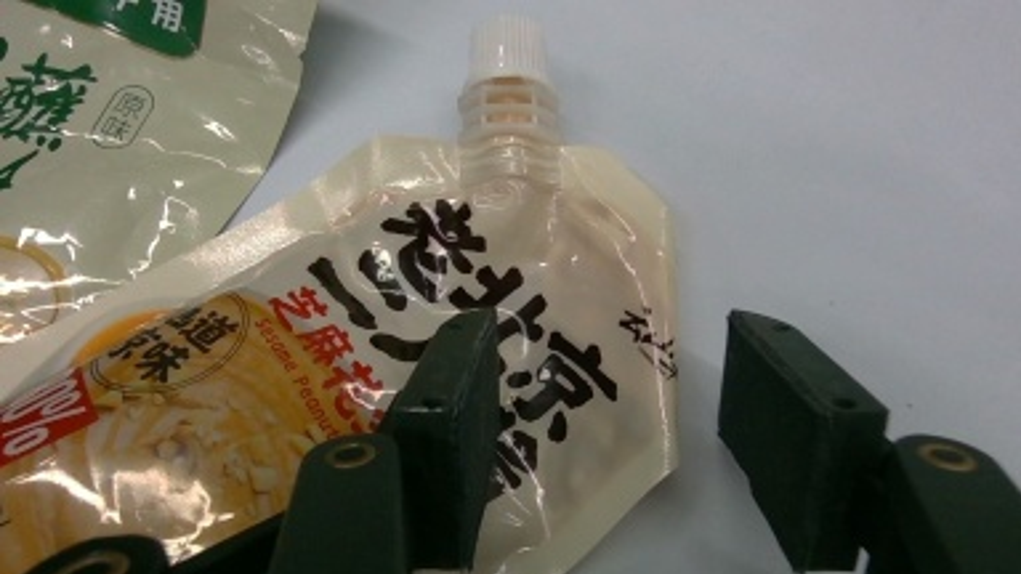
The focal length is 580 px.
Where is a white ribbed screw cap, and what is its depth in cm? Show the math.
Position in the image: (506, 43)
Edge pixels: (472, 49), (544, 52)
Span in the image = sqrt((544 - 472)^2 + (52 - 49)^2) = 72 px
Actual span ≈ 1.8 cm
Distance from the camera = focal length * actual span / span in the image = 580 * 1.8 / 72 = 14.5 cm
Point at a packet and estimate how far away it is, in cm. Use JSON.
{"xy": [245, 357], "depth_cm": 9.8}
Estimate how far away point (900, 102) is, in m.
0.148
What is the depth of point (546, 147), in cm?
13.0
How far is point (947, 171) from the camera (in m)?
0.139
